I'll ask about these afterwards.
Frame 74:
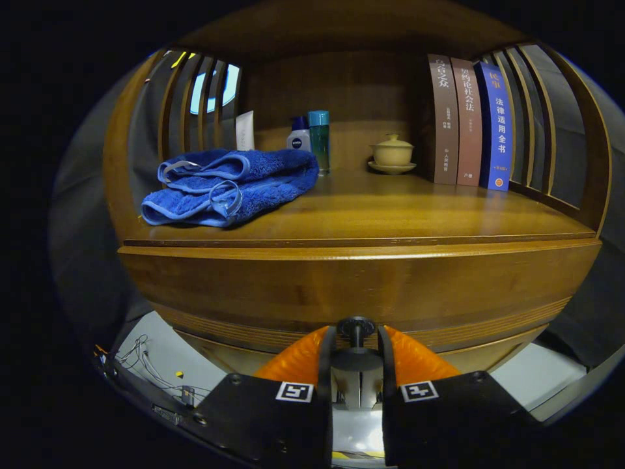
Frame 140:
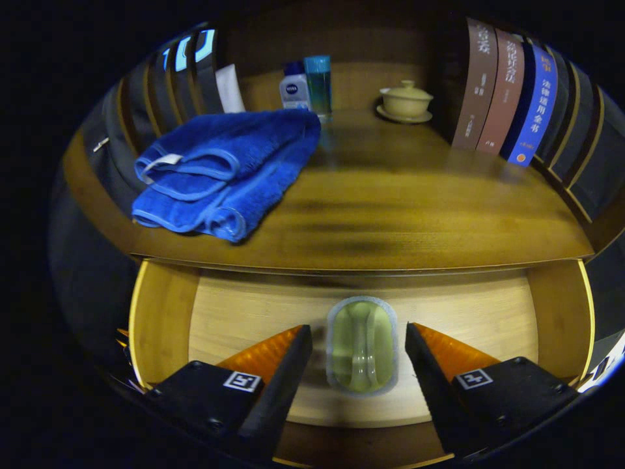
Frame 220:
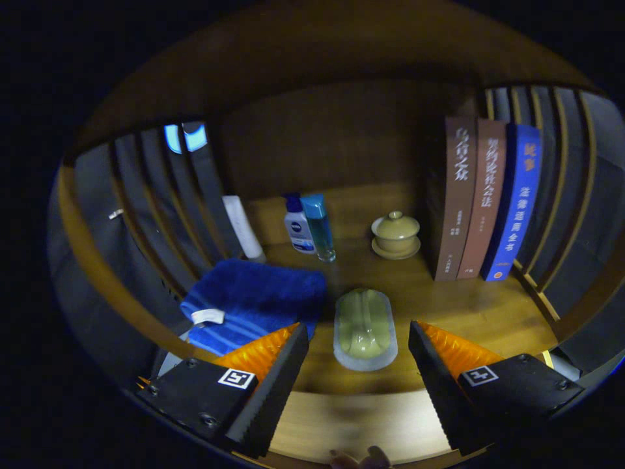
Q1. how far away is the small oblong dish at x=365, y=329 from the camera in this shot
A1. Roughly 0.190 m from the viewpoint.

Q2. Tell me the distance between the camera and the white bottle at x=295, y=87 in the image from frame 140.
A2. Close to 0.261 m.

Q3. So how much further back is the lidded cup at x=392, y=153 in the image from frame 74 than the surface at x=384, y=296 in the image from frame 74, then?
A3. About 0.200 m.

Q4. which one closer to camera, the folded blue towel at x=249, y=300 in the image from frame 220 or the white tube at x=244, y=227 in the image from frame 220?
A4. That's the folded blue towel.

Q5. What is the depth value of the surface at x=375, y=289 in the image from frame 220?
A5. Maybe 0.304 m.

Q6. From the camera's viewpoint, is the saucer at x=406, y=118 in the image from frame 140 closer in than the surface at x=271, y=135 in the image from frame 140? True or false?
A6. False.

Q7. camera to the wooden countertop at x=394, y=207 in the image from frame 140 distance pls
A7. I'd say 0.154 m.

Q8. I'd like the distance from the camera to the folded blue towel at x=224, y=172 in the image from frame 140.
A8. 0.153 m from the camera.

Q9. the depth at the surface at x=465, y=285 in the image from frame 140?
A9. It's roughly 0.200 m from the lens.

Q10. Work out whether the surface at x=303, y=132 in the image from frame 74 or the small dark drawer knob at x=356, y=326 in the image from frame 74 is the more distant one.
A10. The surface at x=303, y=132 in the image from frame 74, I'd say.

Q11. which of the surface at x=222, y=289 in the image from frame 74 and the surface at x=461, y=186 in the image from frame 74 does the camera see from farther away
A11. The more distant is the surface at x=461, y=186 in the image from frame 74.

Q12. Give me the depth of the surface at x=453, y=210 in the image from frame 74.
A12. The surface at x=453, y=210 in the image from frame 74 sits about 0.150 m away.

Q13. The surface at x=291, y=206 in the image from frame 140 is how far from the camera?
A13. About 0.176 m from the camera.

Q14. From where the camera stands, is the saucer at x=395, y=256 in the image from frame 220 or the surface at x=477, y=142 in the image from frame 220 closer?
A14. Should be the surface at x=477, y=142 in the image from frame 220.

